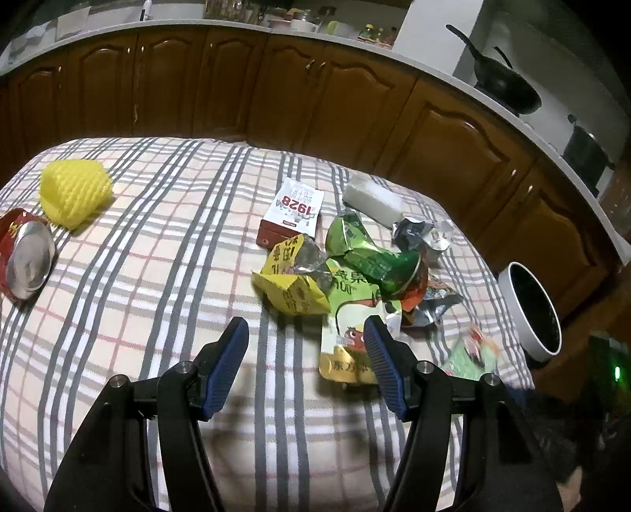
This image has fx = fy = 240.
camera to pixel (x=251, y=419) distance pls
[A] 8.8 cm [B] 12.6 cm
B
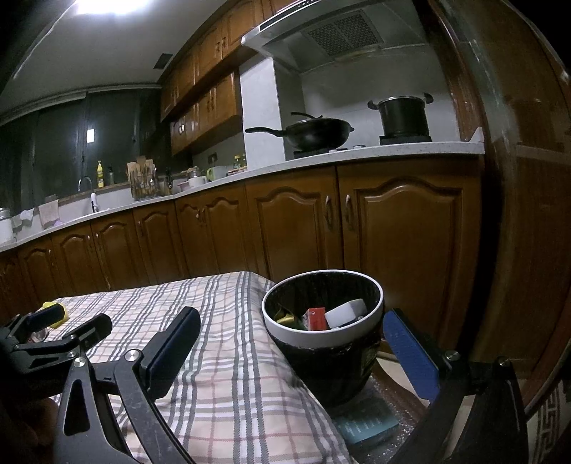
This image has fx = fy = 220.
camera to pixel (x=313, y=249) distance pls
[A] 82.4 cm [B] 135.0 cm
A
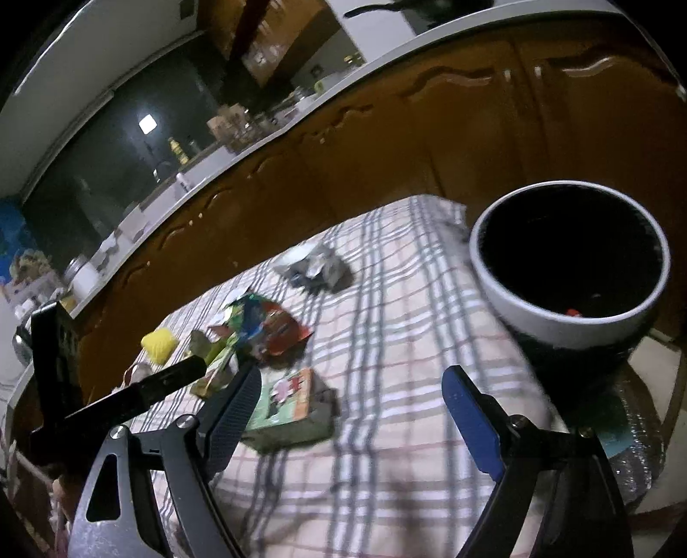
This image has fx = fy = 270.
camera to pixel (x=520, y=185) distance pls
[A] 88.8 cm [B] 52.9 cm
B
